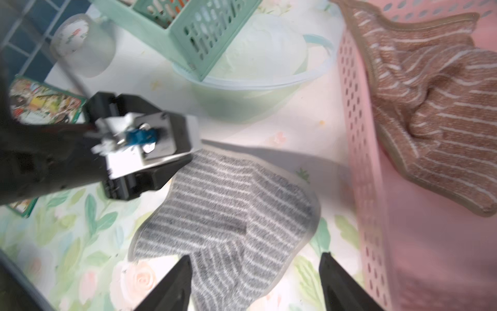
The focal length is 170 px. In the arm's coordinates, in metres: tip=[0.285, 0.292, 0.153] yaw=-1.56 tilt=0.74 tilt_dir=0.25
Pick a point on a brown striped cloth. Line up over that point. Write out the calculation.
Brown striped cloth: pixel (431, 107)
Spot straight below the gripper: (271, 233)
Gap right in the image ~ 0.175 m
Gap up in the image ~ 0.126 m
Image right, in the arm's axes = (cos(yaw), sin(yaw)) = (cos(-1.56), sin(-1.56)) = (0.011, -1.000)
Image up, in the arm's axes = (-sin(yaw), cos(yaw)) = (1.000, 0.011)
Move = gap right * image right + gap up * image up = 0.175 * (0.011, -1.000) + 0.126 * (1.000, 0.011) = (0.128, -0.174) m
New position = tip + move = (0.285, 0.292) + (0.128, -0.174) = (0.413, 0.118) m
Length of the move = sqrt(0.128**2 + (-0.174)**2) = 0.216 m
Lined up before the move (within 0.02 m)? 0.216 >= 0.02, so no
